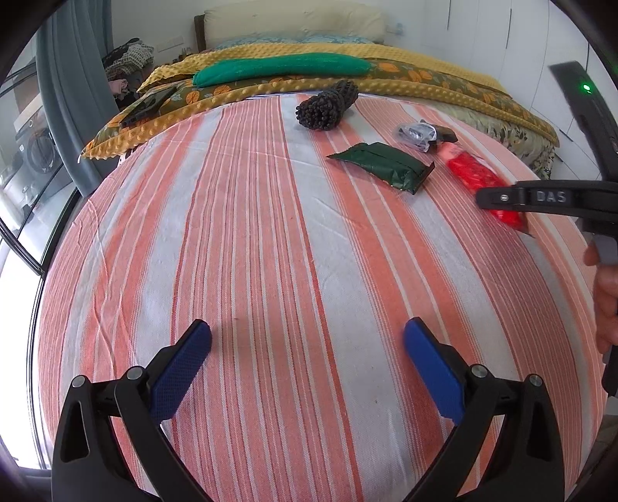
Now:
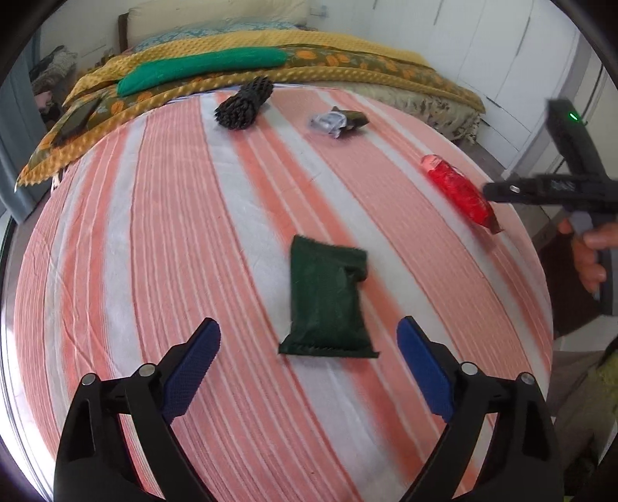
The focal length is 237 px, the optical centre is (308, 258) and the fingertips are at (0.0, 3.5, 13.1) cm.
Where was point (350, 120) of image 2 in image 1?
[440, 135]
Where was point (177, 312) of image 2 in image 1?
[222, 317]
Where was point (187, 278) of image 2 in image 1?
[242, 280]
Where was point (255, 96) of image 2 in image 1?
[340, 98]
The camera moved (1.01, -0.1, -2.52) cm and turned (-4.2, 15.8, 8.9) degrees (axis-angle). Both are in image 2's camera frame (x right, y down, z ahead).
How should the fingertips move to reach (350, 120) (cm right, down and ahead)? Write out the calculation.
Same point in image 1: (440, 135)
Lens distortion: too large to triangulate
Estimated depth ~ 24.2 cm
Right of the camera ~ 5.0 cm
Down from the camera ~ -16.3 cm
Offset = (right, down, depth) - fingertips = (5.0, -16.3, 24.2) - (0.0, 3.5, 13.1) = (5.0, -19.8, 11.1) cm
Would the fingertips close on that exact spot? no
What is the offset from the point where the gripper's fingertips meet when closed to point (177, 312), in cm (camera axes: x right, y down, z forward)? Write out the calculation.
Same point in image 1: (222, 317)
Lens distortion: too large to triangulate
Estimated depth ~ 12.8 cm
Right of the camera ~ -8.1 cm
Down from the camera ~ 3.3 cm
Offset = (right, down, depth) - fingertips = (-8.1, 3.3, 12.8) - (0.0, 3.5, 13.1) = (-8.1, -0.2, -0.3) cm
Would the fingertips close on that exact spot? no
